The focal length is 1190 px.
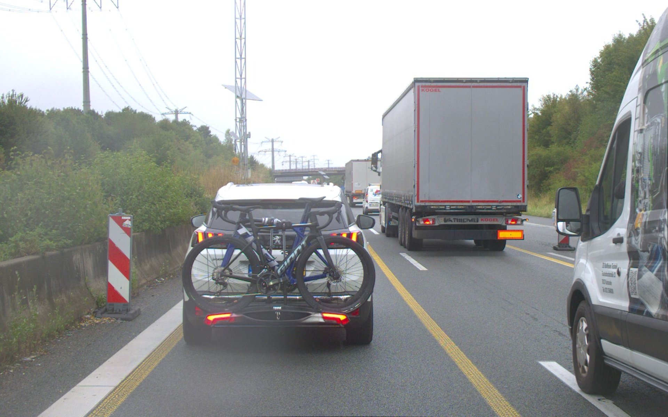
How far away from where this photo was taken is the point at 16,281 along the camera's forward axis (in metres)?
10.8

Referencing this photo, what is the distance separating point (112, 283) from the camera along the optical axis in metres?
13.8

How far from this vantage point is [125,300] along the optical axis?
1381 centimetres

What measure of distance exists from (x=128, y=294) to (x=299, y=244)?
4.02m

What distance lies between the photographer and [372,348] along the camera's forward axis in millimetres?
10912

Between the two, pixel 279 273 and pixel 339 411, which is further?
pixel 279 273

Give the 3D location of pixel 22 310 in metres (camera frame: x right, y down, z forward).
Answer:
(-2.87, 0.98, 11.04)

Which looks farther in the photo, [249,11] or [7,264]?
[249,11]

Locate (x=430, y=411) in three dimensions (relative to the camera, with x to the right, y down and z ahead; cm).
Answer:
(68, 142, 823)

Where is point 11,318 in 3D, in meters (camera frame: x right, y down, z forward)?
(-2.84, 1.01, 10.58)

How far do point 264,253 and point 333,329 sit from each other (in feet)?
2.98

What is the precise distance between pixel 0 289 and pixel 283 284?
2540 mm

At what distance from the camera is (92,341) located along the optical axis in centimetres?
1185

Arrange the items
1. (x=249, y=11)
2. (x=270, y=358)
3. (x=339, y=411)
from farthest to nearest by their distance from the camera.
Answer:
(x=249, y=11), (x=270, y=358), (x=339, y=411)

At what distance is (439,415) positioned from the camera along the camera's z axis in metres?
8.00

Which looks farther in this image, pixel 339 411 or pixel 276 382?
pixel 276 382

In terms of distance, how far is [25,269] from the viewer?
11280 millimetres

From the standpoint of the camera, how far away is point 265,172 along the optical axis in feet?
186

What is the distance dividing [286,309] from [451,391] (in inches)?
68.4

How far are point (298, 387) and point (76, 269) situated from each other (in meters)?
4.69

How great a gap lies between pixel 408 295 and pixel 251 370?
24.1 ft

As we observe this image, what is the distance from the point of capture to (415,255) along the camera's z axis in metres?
26.6

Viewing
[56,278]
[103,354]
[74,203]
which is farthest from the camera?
[74,203]
